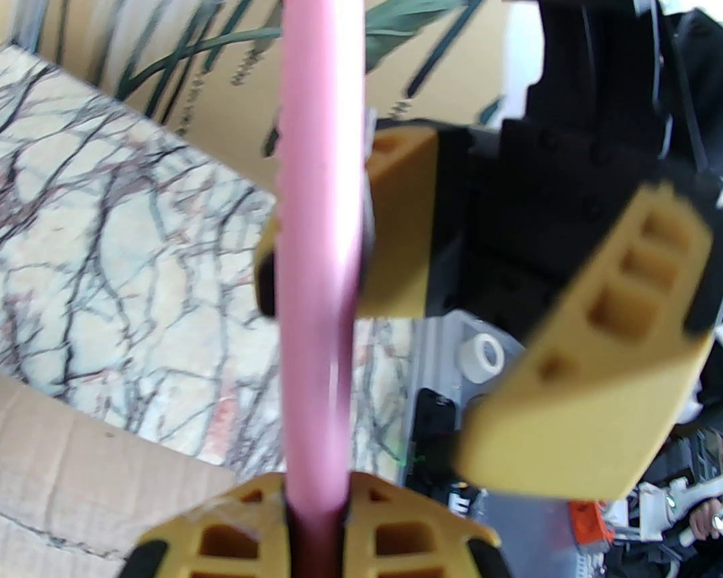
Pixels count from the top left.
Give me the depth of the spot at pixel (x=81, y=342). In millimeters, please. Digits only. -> 335
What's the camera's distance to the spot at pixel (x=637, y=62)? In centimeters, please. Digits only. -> 9.8
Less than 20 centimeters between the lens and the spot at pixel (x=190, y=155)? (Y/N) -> N
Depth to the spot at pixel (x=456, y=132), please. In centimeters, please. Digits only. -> 11.8
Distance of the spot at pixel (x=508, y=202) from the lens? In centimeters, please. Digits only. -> 13.1
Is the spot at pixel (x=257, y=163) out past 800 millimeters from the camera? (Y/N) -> N
